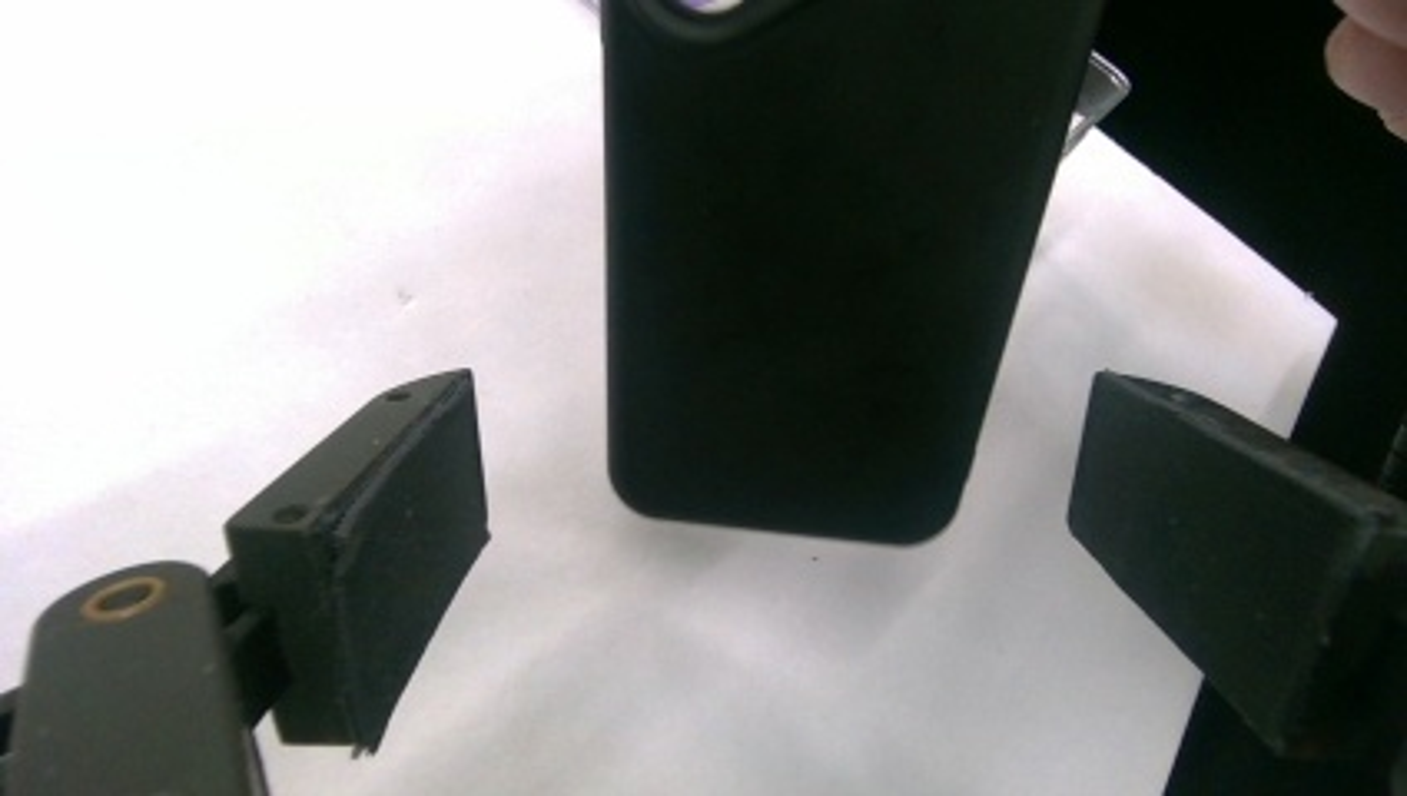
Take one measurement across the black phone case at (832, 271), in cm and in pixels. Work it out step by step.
Physical size ≈ 7.3 cm
Edges: (608, 271), (1023, 271)
Apparent size = 1023 - 608 = 415 px
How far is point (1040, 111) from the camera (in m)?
0.111
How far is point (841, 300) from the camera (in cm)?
12.9
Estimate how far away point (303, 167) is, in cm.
22.0
